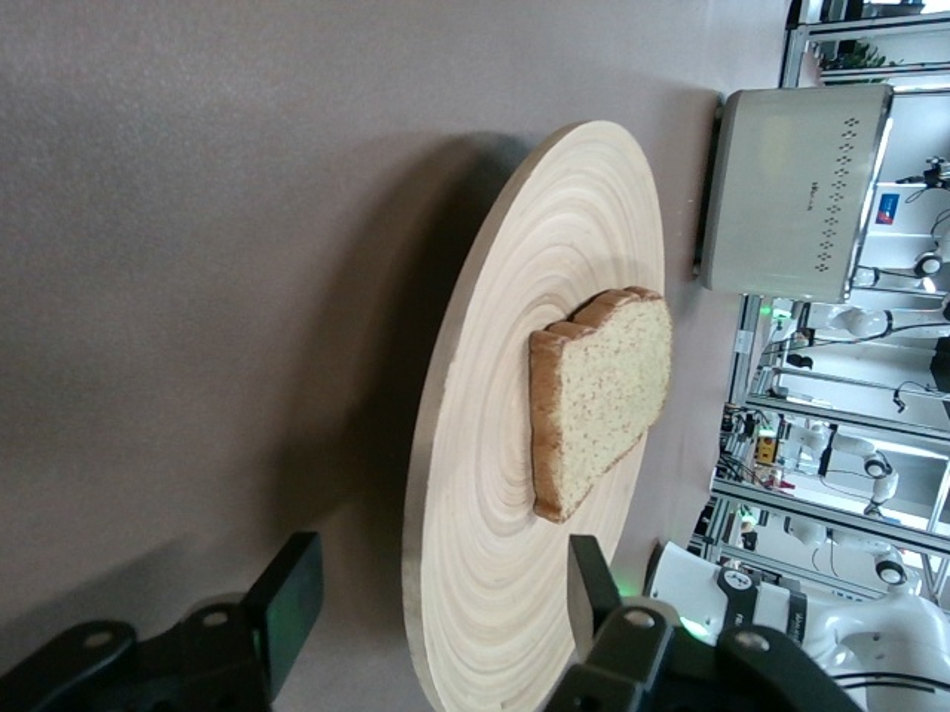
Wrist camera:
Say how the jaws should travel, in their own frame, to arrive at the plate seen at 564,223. 52 mm to the right, then 120 mm up, then 130 mm forward.
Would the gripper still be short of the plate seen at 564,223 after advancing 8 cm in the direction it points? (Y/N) Y.
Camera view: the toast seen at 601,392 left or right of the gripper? Right.
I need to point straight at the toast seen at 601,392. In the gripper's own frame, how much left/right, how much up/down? 82 mm to the right, then 29 mm up.
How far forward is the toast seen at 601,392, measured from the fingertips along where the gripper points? About 178 mm.
